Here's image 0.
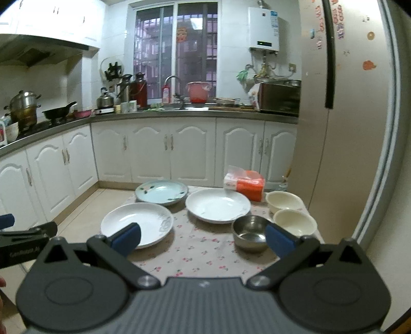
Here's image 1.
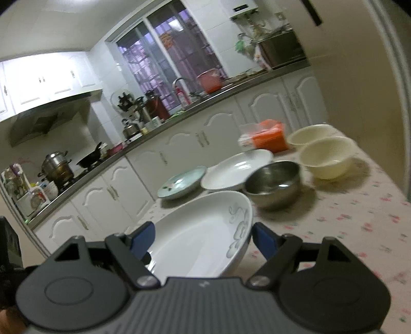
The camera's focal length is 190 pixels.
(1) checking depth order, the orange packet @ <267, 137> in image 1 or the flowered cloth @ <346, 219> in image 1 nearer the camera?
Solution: The flowered cloth.
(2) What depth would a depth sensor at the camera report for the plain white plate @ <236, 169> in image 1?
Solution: 46.1 centimetres.
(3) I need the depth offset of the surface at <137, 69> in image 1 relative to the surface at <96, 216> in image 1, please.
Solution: 58.0 centimetres.
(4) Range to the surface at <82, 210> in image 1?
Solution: 109.9 centimetres.
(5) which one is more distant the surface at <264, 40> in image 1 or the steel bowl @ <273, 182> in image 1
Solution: The surface at <264, 40> in image 1.
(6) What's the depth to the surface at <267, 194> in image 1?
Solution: 25.1 centimetres.
